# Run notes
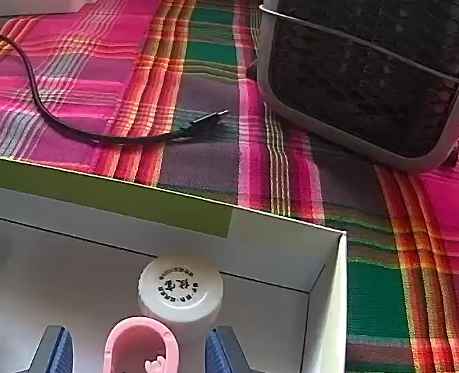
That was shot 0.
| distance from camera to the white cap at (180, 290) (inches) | 5.0 |
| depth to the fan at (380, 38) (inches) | 7.1 |
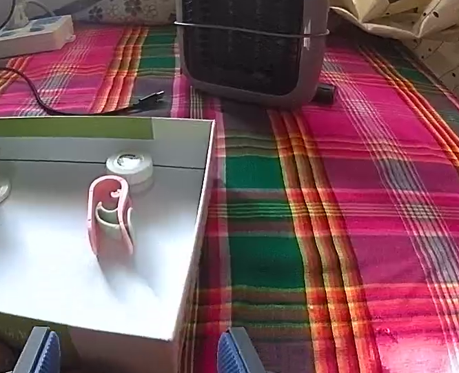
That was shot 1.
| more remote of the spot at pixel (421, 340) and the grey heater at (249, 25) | grey heater at (249, 25) |
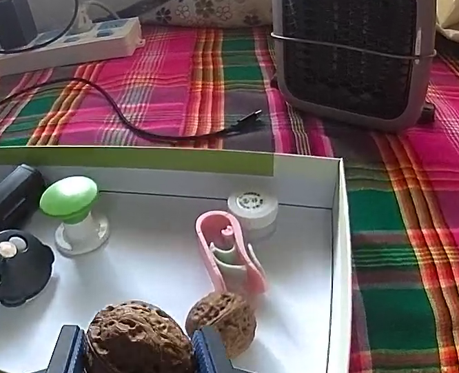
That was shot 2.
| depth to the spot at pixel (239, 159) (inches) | 9.1 |
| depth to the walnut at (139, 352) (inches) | 3.9 |
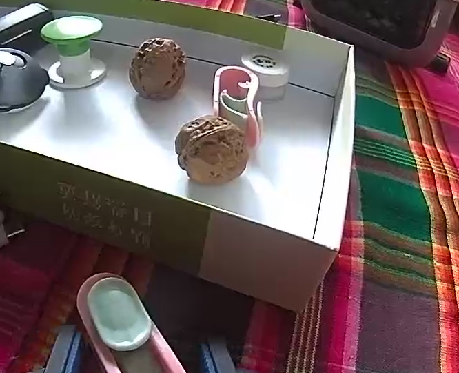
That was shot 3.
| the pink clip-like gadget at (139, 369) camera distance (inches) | 3.9 |
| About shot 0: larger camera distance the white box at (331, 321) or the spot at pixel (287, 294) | spot at pixel (287, 294) |
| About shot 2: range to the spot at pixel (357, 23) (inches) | 10.4 |
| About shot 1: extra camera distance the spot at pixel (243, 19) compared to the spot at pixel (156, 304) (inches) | 4.6 |
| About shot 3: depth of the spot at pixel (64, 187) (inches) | 5.0 |
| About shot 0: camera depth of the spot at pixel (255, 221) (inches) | 5.3 |
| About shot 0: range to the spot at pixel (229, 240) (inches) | 5.6 |
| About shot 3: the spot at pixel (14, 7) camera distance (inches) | 9.7 |
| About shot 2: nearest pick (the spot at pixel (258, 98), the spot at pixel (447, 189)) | spot at pixel (447, 189) |
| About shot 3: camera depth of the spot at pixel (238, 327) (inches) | 5.2 |
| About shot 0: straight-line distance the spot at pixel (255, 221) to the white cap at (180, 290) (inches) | 1.3 |
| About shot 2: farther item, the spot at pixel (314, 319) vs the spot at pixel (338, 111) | spot at pixel (338, 111) |
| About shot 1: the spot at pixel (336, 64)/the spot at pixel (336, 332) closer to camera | spot at pixel (336, 332) |
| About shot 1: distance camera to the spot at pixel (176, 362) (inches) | 5.7 |
